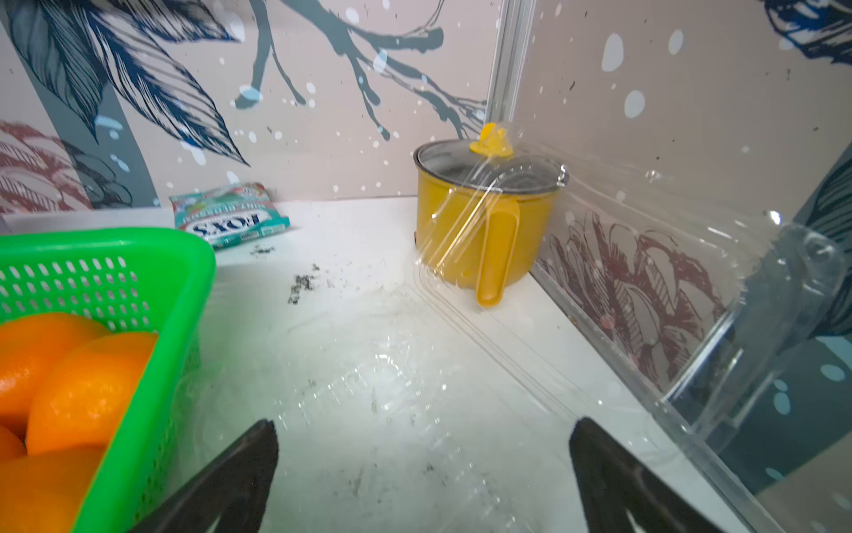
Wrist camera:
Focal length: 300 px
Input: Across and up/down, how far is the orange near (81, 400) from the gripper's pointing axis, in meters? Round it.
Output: left 0.17 meters, down 0.04 meters
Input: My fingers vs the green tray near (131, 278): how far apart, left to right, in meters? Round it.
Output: left 0.23 meters
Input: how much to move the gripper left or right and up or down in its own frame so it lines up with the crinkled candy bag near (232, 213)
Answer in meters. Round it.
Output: left 0.26 meters, down 0.03 meters
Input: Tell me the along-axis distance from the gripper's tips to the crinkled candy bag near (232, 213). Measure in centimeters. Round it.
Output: approx. 31 centimeters
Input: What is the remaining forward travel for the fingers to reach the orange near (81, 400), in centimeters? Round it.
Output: approx. 4 centimeters
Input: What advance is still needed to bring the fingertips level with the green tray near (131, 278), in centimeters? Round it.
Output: approx. 13 centimeters
